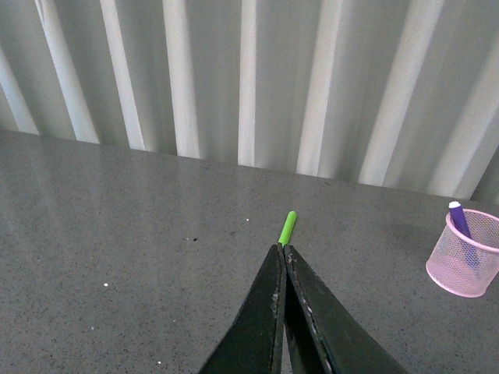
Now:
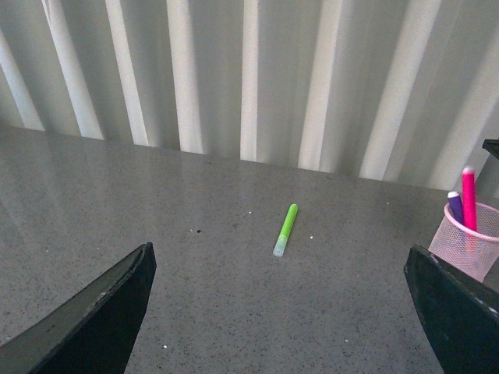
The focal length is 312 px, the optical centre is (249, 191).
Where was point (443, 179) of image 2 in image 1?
[443, 185]
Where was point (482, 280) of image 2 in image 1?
[484, 290]
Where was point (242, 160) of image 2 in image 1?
[240, 166]
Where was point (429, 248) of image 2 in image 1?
[430, 258]
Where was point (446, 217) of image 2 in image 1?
[448, 227]
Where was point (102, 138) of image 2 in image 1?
[98, 142]
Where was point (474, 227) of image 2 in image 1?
[475, 237]
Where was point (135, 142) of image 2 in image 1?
[131, 147]
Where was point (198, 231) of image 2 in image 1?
[194, 240]
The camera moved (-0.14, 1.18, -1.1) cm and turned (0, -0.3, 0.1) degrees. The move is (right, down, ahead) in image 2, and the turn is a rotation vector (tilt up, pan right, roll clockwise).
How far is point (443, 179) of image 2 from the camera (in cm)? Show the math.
In image 1: (443, 185)
Lens distortion: small
Without the rotation = (443, 185) rotated by (0, 0.3, -0.1) degrees = (445, 185)
Shift in y = 185 - 179 = 6 px, too small to triangulate
Estimated depth ~ 68.9 cm
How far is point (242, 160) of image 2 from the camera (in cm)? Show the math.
In image 1: (240, 166)
Lens distortion: small
Without the rotation = (240, 166) rotated by (0, 0.3, -0.1) degrees = (242, 166)
Shift in y = 166 - 160 = 6 px, too small to triangulate
Estimated depth ~ 75.2 cm
